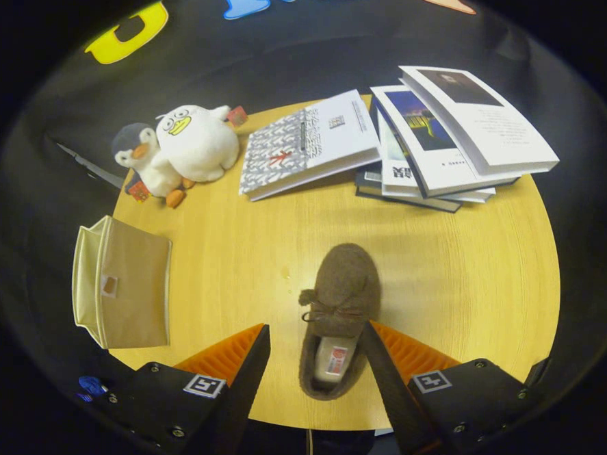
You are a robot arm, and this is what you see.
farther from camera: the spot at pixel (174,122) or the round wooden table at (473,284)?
The spot at pixel (174,122)

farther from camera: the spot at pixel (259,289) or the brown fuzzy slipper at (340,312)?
The spot at pixel (259,289)

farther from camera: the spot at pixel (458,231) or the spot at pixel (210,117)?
The spot at pixel (210,117)

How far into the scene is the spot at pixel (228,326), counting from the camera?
336 millimeters

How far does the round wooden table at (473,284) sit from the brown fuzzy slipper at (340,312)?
209 millimeters

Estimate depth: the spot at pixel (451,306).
249 millimeters

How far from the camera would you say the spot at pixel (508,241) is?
249 millimeters

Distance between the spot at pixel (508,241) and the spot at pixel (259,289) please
423 millimeters

